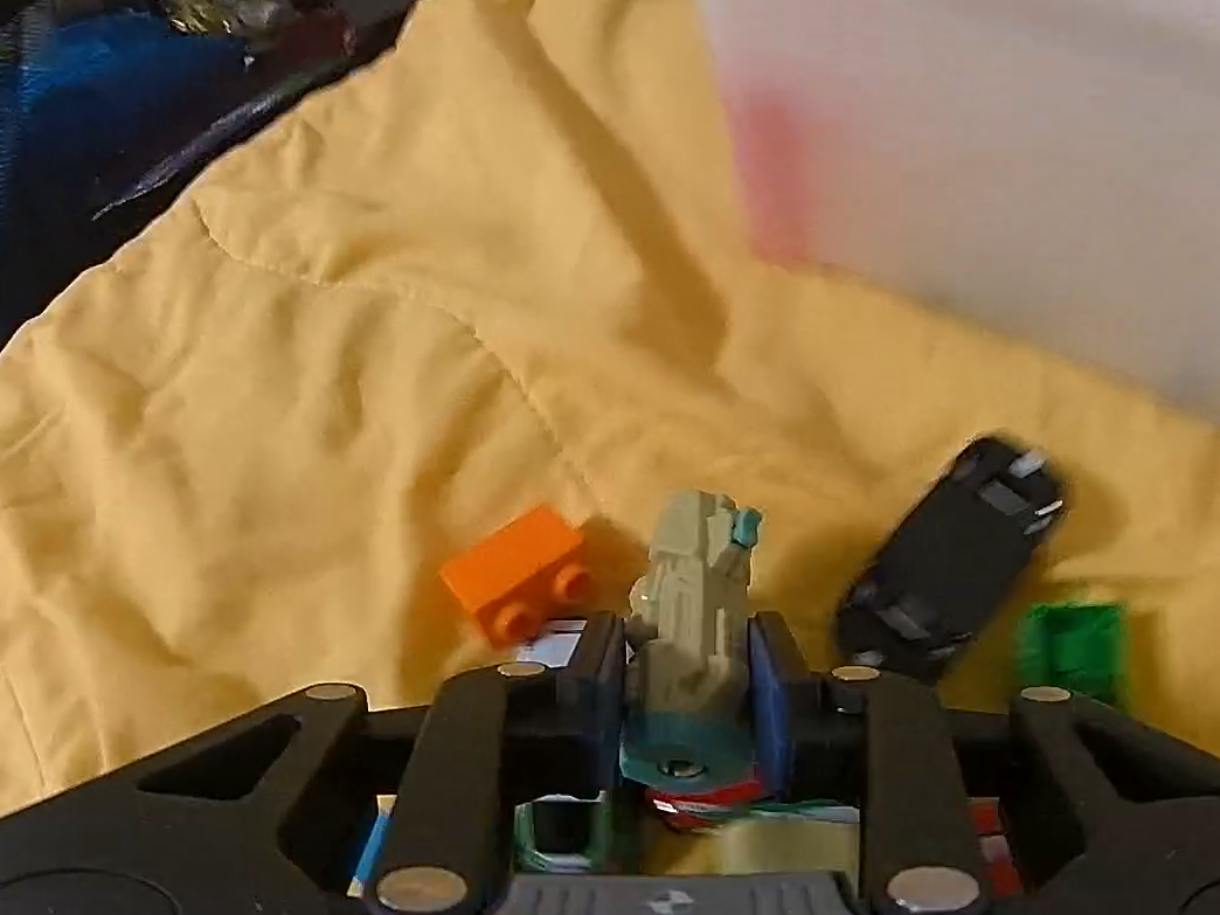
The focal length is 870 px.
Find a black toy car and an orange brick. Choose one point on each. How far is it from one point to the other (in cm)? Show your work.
Black toy car: pixel (952, 565), depth ~ 18.3 cm
Orange brick: pixel (520, 570), depth ~ 19.0 cm
Offset across the image ~ 9.5 cm
Depth offset = 19.0 - 18.3 = 0.7 cm
Distance = sqrt(offset across the image**2 + depth offset**2) = sqrt(9.5**2 + 0.7**2) = 9.5 cm
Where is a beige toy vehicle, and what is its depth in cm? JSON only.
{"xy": [695, 582], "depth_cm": 13.3}
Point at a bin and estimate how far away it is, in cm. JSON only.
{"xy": [1104, 115], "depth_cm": 15.9}
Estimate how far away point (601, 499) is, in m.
0.215
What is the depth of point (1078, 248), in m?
0.197
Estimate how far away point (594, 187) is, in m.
0.268
